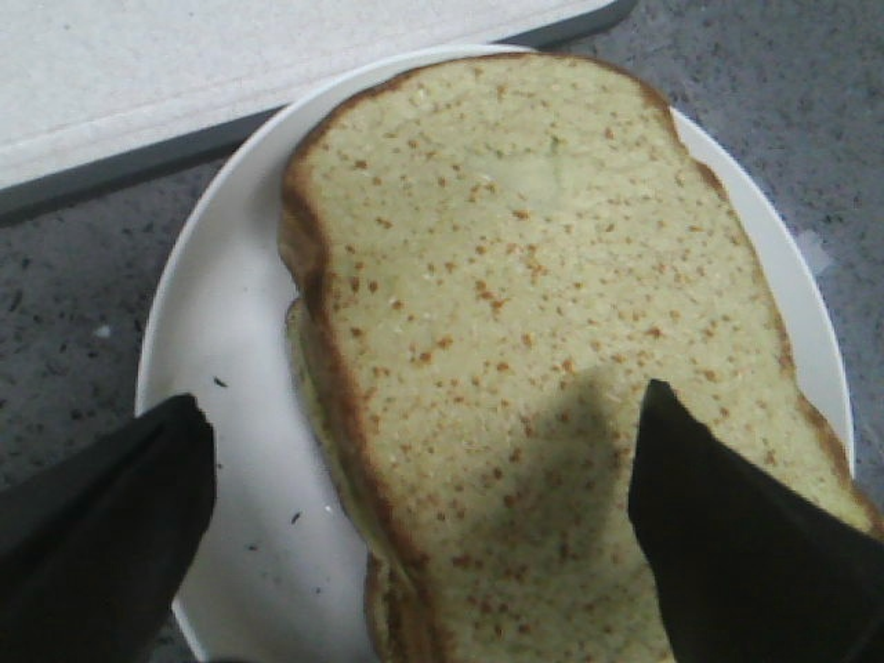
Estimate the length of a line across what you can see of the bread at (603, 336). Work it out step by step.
Physical size ~ 11.1 cm
Endpoints: (329, 462), (759, 265)
Size in pixels = sqrt((759 - 329)**2 + (462 - 265)**2) = 473 px
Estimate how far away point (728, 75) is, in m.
0.23
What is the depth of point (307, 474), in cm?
15.4
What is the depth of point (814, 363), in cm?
19.2
